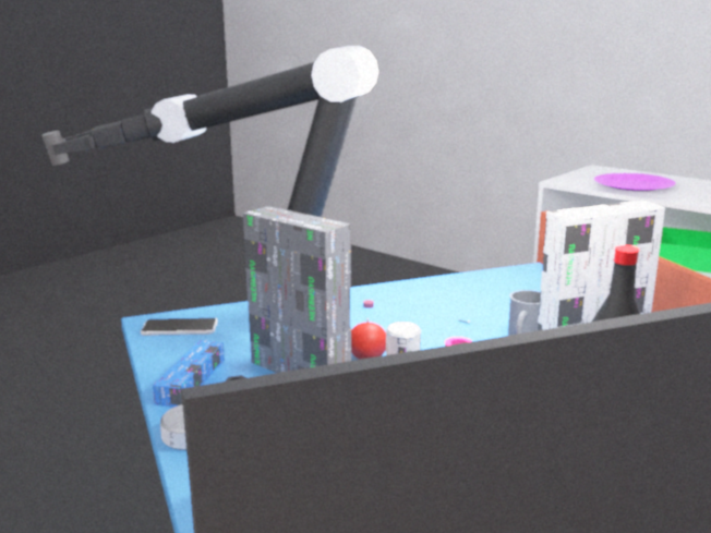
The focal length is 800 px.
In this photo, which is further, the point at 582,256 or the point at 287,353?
the point at 287,353

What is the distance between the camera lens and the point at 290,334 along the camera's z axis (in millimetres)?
1330

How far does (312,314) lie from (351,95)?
393 mm

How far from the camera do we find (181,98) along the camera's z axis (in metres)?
1.704

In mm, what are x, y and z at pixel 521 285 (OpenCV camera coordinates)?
(372, 42, 1802)

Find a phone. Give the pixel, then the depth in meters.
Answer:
(179, 326), 1.559 meters

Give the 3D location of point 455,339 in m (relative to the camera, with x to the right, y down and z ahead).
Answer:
(0.183, 0.134, 1.469)

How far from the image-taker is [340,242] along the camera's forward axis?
1.254m

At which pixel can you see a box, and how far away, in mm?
(188, 372), 1301 mm

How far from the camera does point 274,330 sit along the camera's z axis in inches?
53.36

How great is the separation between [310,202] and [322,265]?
28.5 centimetres

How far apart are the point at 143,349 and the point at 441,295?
0.644 m

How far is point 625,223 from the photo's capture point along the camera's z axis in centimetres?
126.3

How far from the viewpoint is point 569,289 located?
1.262m

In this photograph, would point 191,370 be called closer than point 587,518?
No

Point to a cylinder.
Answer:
(51,141)

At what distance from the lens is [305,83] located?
1.449 meters

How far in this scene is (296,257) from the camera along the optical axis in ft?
4.185

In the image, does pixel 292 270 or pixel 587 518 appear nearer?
pixel 587 518

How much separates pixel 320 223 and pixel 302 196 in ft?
0.809
